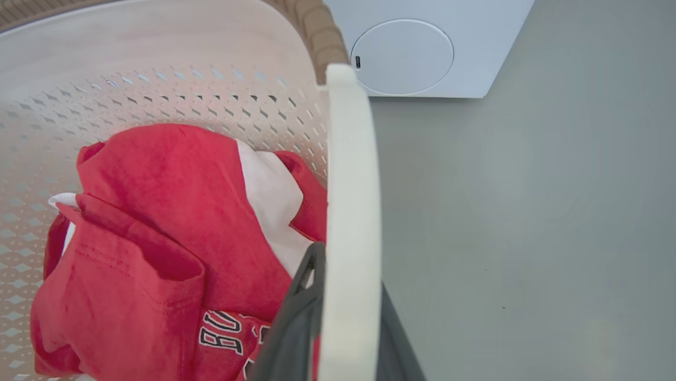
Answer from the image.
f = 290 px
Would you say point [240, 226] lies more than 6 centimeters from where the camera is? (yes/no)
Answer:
Yes.
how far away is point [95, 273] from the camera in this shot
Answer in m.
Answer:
Roughly 0.136 meters from the viewpoint.
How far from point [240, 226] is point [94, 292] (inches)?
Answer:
Looks like 3.1 inches.
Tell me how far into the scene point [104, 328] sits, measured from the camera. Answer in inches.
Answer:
It's 5.3 inches away.
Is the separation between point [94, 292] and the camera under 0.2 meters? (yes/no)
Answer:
Yes.
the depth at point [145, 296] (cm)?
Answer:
I'd say 12.8 centimeters.
